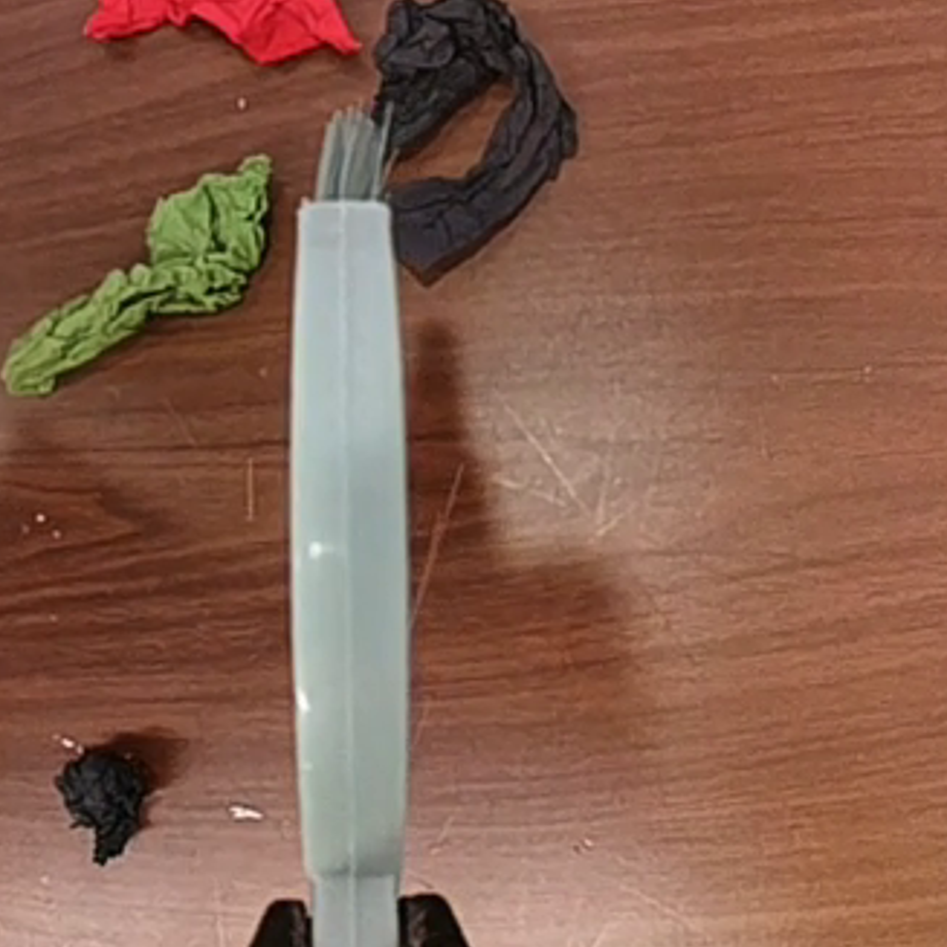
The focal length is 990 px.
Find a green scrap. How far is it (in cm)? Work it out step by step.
Location: (204, 236)
Edges: (10, 352), (265, 215)
Size in the image = √((265 − 10)² + (352 − 215)²) = 289 px
Actual size ≈ 9.2 cm
Distance = focal length × actual size ÷ size in the image = 990 × 9.2 ÷ 289 = 31.5 cm
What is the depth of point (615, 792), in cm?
25.7
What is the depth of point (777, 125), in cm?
27.0
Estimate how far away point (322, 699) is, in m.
0.081
